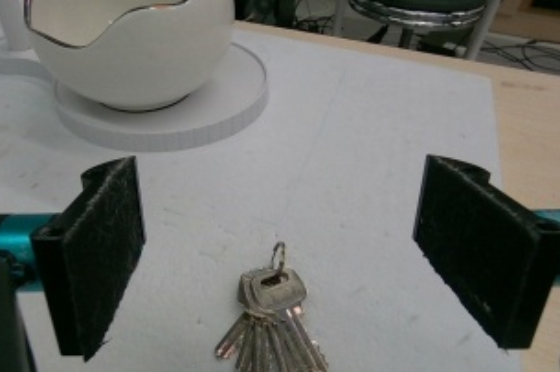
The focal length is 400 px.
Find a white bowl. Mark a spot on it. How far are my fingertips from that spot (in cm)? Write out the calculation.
Where the fingertips would meet: pixel (278, 226), depth: about 11.2 cm
White bowl: pixel (133, 39), depth: about 21.6 cm
Forward = object depth - fingertip depth = 21.6 - 11.2 = 10.4 cm
Right of the fingertips: about -7.1 cm
Down from the fingertips: about -9.5 cm
Total distance = sqrt(forward^2 + right^2 + down^2) = sqrt(10.4^2 + (-7.1)^2 + (-9.5)^2) = 15.8 cm
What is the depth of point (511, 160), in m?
0.30
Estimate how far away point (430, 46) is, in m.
1.93
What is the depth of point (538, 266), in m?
0.07
